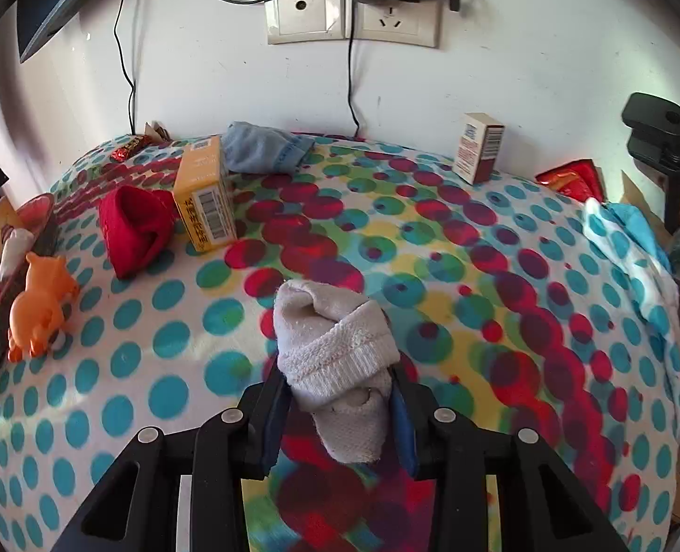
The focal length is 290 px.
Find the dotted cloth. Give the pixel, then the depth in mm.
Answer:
[479,298], 152 mm

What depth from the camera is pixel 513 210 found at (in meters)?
0.21

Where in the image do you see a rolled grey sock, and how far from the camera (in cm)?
(333, 344), 9.5 cm

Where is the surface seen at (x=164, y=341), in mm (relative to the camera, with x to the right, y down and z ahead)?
(-98, 35, 136)

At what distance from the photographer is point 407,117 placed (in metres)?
0.26

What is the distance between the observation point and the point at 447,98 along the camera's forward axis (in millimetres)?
231

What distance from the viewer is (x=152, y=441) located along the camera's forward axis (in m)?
0.06

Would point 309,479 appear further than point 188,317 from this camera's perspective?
No

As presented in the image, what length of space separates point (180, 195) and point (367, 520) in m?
0.19

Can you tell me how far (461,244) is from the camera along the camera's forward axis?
0.18 meters

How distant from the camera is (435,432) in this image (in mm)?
70

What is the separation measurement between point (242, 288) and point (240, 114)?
0.26m

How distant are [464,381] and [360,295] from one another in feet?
0.22

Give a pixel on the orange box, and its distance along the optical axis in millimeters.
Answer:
(205,195), 153 millimeters

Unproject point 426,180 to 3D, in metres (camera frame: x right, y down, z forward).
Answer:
(0.076, -0.084, 0.236)

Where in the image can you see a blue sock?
[263, 153]

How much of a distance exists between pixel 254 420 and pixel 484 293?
0.460 ft

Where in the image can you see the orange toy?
[39,302]

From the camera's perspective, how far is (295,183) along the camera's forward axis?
0.23 meters

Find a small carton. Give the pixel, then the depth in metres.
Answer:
[477, 148], 0.207 metres

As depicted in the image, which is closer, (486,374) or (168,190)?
(486,374)

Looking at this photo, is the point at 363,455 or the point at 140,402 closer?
the point at 363,455

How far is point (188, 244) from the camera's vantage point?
0.19m
